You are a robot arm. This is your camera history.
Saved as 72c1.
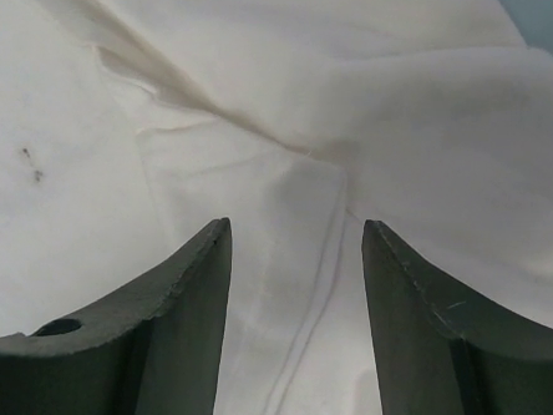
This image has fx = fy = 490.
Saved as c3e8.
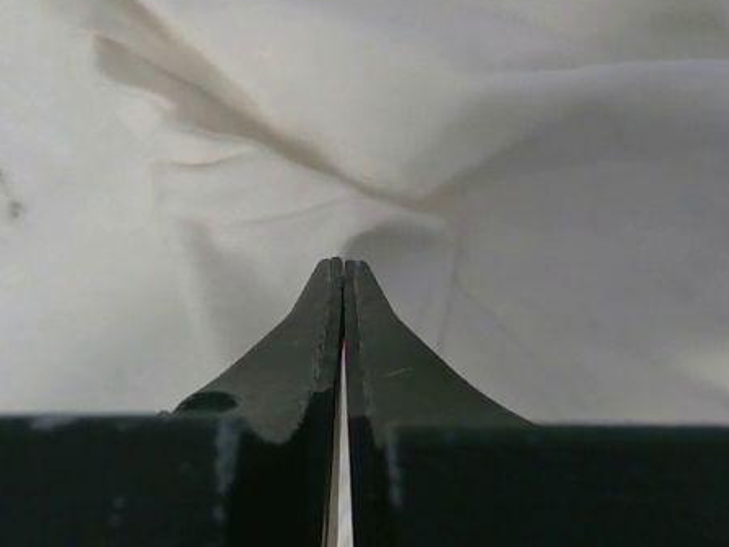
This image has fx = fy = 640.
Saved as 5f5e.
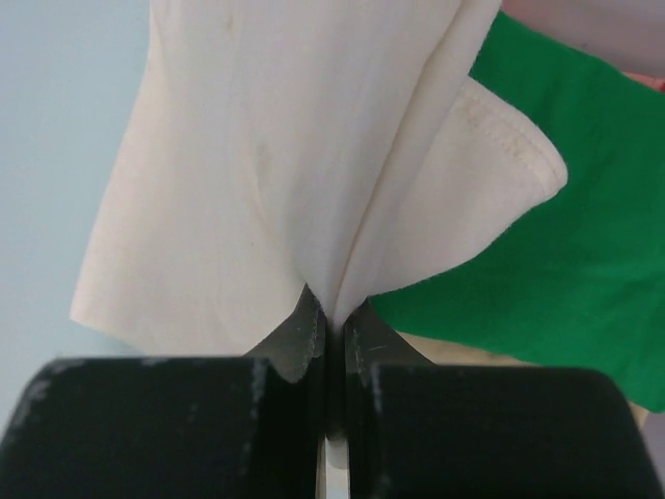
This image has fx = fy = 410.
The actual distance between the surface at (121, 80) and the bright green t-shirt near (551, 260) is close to 10.9 inches.
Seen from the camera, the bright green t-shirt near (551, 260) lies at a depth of 9.0 inches.
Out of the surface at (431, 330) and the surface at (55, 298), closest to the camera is the surface at (431, 330).
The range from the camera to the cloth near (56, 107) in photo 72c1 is 8.3 inches.
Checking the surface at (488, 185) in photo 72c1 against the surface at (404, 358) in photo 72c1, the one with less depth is the surface at (404, 358) in photo 72c1.
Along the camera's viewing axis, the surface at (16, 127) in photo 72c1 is 8.5 inches out.
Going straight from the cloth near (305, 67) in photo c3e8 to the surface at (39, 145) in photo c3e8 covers 3.6 inches.
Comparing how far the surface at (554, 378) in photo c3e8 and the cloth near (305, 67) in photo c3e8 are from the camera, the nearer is the cloth near (305, 67) in photo c3e8.
